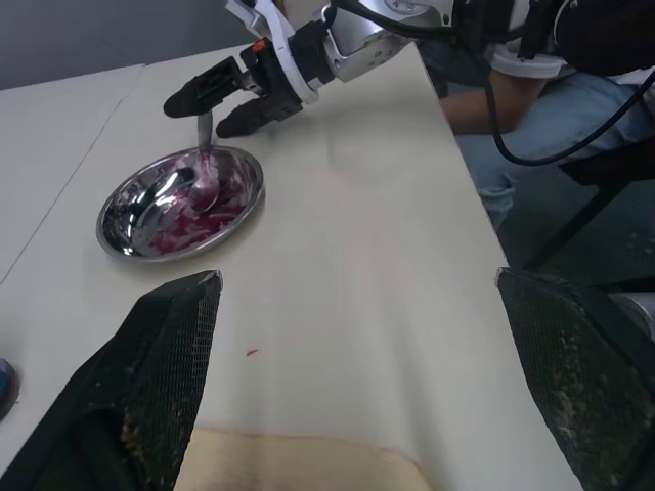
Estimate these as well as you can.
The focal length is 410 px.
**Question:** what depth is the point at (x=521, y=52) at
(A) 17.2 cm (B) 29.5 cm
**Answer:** B

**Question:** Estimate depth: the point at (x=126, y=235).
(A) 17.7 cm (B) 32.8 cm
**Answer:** B

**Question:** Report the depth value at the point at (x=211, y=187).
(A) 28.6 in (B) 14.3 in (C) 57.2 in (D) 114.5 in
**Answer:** B

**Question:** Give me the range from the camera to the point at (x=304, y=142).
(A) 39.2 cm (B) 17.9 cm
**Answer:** A

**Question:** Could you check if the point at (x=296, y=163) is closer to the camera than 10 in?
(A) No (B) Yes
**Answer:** A

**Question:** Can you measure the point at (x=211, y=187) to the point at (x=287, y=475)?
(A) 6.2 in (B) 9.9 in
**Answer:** B

